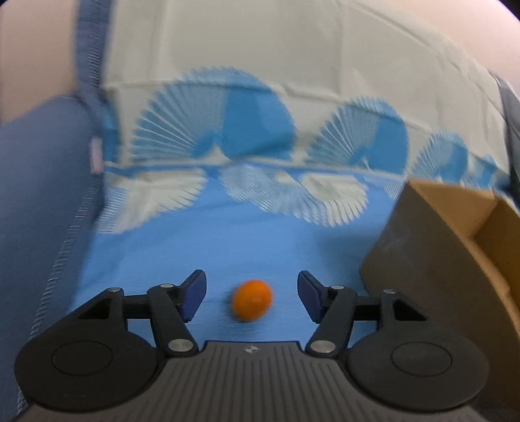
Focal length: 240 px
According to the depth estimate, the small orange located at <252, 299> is 8 in from the camera.
